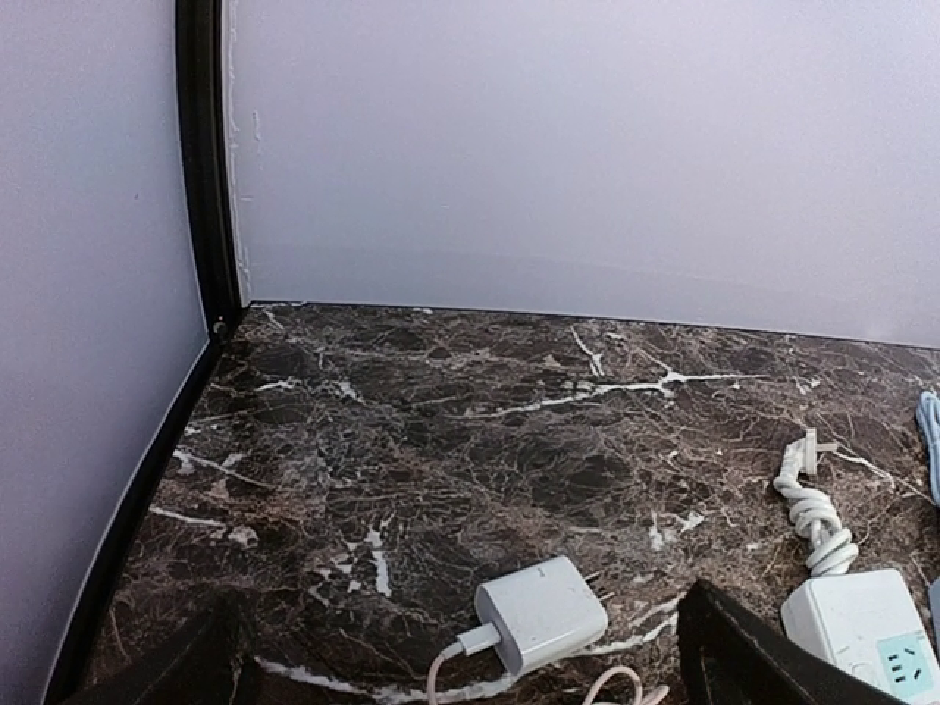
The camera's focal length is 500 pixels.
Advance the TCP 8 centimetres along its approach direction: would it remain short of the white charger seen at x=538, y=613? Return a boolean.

False

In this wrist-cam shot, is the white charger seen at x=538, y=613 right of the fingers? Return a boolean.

True

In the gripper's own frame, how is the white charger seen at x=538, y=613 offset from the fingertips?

Right by 3.0 centimetres, then down by 8.3 centimetres, then forward by 6.3 centimetres

